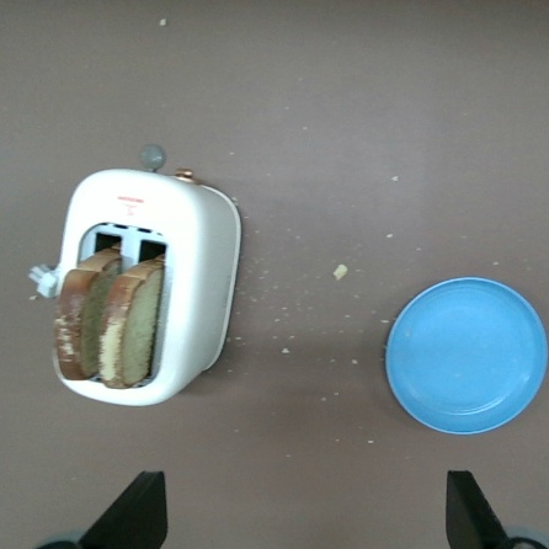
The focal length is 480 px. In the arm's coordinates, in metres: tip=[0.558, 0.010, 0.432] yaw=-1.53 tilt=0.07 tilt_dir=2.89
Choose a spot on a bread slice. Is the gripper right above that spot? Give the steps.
Bread slice: at (89, 282)
Where the gripper would land: (336, 296)
Gap right in the image ≈ -0.196 m
Gap up in the image ≈ 0.046 m
Image right, in the arm's axes = (cos(yaw), sin(yaw)) = (cos(-1.53), sin(-1.53)) = (0.041, -0.999)
Image up, in the arm's axes = (-sin(yaw), cos(yaw)) = (0.999, 0.041)
Move = gap right × image right + gap up × image up = -0.196 × (0.041, -0.999) + 0.046 × (0.999, 0.041) = (0.038, 0.198) m
Goal = tip + move = (0.558, 0.010) + (0.038, 0.198) = (0.596, 0.208) m
Distance to move = √(0.038² + 0.198²) = 0.202 m
Lined up (within 0.02 m)? 0.202 ≥ 0.02, so no
